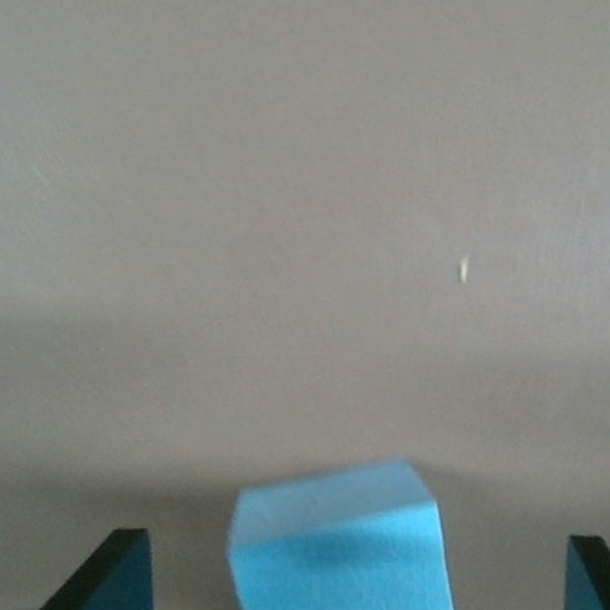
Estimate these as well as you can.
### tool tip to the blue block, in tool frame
Left by 0 centimeters / down by 2 centimeters / forward by 2 centimeters

